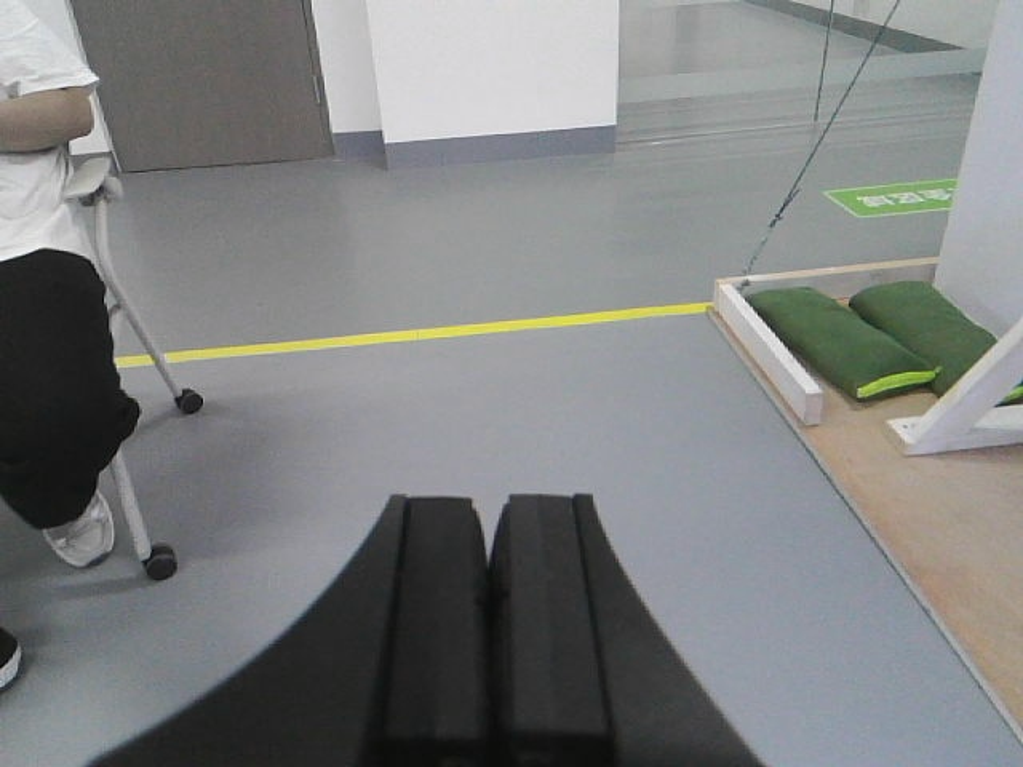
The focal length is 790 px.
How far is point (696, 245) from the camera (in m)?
2.446
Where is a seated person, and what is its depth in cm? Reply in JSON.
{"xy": [48, 321], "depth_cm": 108.6}
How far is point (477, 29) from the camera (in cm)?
307.6
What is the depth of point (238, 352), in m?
2.042
